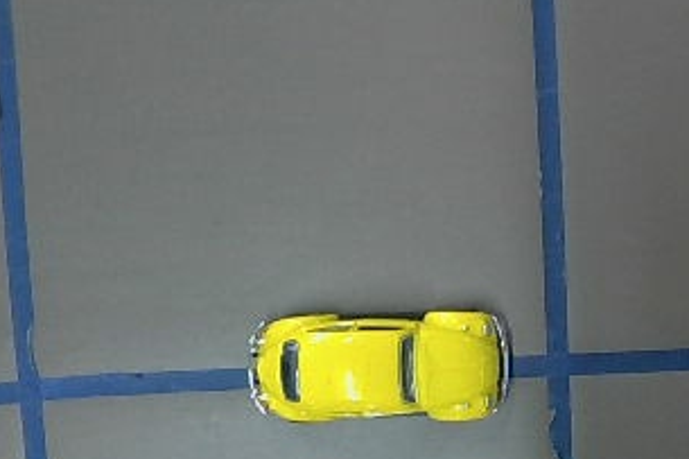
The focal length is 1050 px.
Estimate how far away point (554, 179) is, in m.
0.465
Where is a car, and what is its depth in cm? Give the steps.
Position in the image: (439, 365)
Edges: (249, 366), (509, 366)
Apparent size = 509 - 249 = 260 px
True size: about 11.4 cm
Distance = focal length * true size / apparent size = 1050 * 11.4 / 260 = 46.0 cm
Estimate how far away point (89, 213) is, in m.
0.470
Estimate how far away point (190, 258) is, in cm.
47.2
